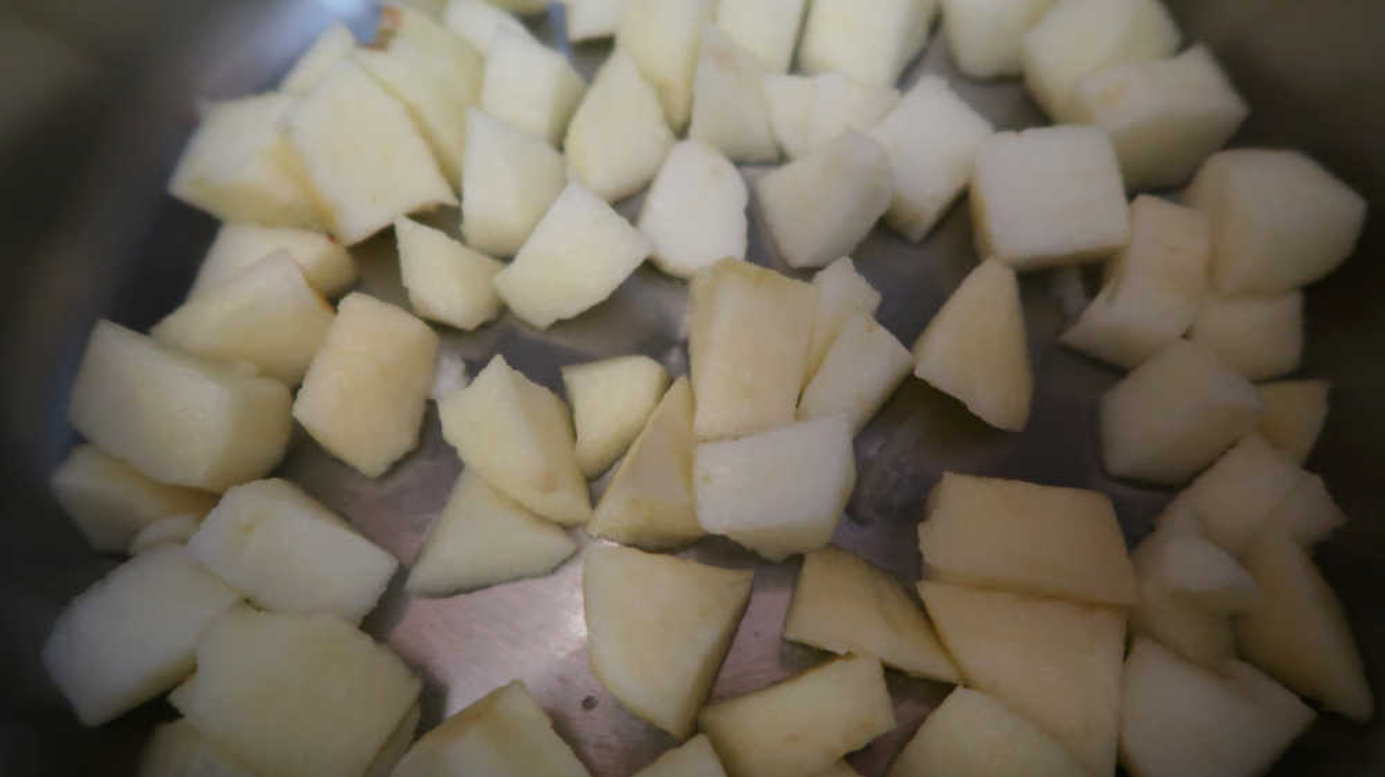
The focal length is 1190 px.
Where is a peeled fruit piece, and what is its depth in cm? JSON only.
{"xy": [176, 412], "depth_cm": 14.0}
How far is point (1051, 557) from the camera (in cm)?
13.1
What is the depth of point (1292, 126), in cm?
16.3
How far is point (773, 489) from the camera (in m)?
0.133
